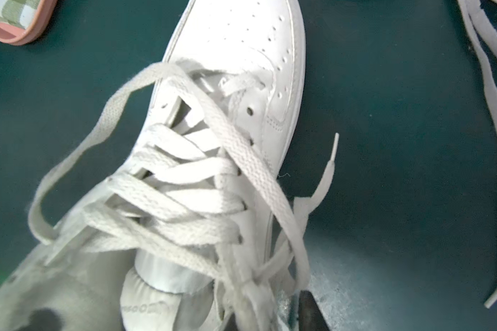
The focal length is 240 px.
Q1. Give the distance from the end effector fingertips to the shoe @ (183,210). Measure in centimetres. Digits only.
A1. 5.1

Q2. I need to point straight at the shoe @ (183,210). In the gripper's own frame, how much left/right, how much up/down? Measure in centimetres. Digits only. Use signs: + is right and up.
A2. (-3.6, 3.0)

